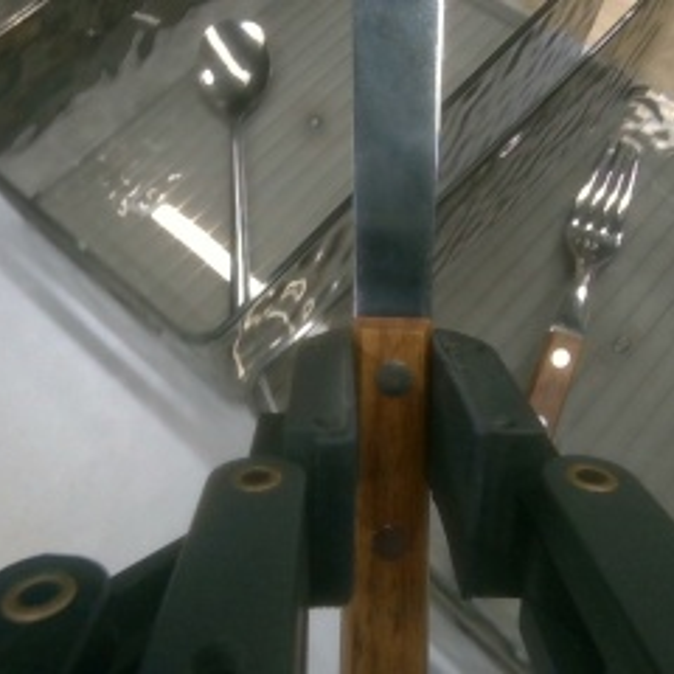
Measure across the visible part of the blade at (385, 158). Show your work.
True size ~ 1.1 cm
Edges: (355, 158), (436, 158)
Size in pixels = 436 - 355 = 81 px
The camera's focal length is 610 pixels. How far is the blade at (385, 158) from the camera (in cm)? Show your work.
Distance from the camera = focal length * true size / size in pixels = 610 * 1.1 / 81 = 8.3 cm
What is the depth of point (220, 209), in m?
0.283
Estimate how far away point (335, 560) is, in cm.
7.1
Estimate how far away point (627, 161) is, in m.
0.289
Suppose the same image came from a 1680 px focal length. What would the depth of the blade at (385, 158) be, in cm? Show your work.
Distance from the camera = focal length * true size / size in pixels = 1680 * 1.1 / 81 = 22.8 cm
